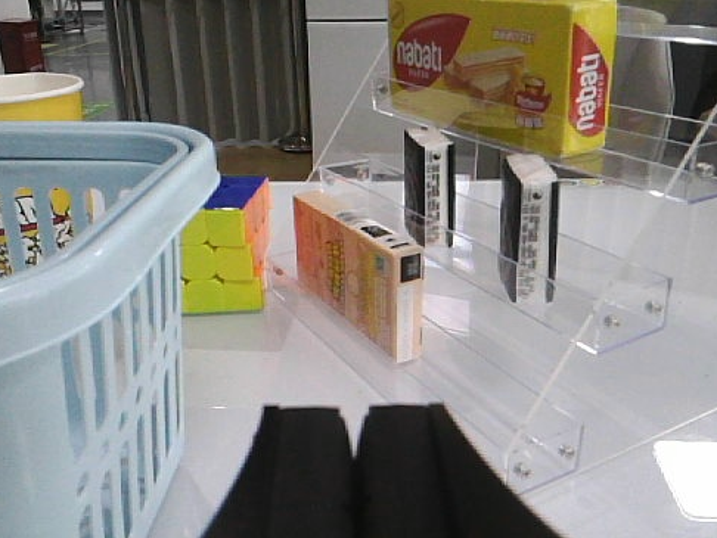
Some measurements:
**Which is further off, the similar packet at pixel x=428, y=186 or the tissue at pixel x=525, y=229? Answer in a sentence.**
For the similar packet at pixel x=428, y=186 versus the tissue at pixel x=525, y=229, the deeper object is the similar packet.

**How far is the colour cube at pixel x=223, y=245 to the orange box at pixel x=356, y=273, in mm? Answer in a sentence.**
Taking depth into account, the colour cube at pixel x=223, y=245 and the orange box at pixel x=356, y=273 are 110 millimeters apart.

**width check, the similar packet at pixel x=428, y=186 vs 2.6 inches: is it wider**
No.

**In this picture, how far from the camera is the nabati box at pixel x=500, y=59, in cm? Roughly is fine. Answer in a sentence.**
The distance from the camera to the nabati box at pixel x=500, y=59 is 47 centimeters.

